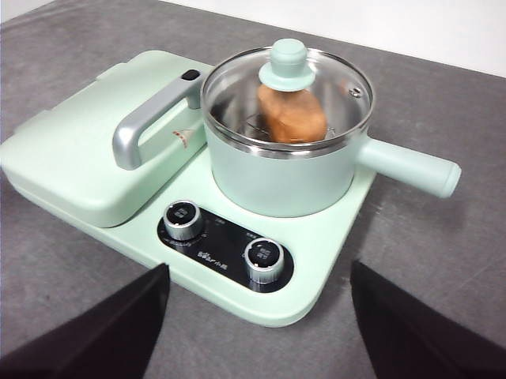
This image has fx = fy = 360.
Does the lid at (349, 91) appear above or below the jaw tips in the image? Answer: The lid at (349, 91) appears above the jaw tips in the image.
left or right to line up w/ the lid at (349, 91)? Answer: For the lid at (349, 91), it's right.
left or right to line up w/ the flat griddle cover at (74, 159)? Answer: For the flat griddle cover at (74, 159), it's left.
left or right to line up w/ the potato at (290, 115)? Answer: For the potato at (290, 115), it's right.
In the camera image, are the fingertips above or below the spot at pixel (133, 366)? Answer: The fingertips appear above the spot at pixel (133, 366) in the camera image.
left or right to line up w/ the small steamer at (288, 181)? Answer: For the small steamer at (288, 181), it's right.
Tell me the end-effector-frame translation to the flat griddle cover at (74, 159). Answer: Go 7.2 inches left, 1.1 inches down and 9.3 inches forward.
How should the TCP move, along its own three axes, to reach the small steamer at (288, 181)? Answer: The hand-frame displacement from the fingertips to the small steamer at (288, 181) is 1.0 inches right, 1.3 inches down and 7.3 inches forward.
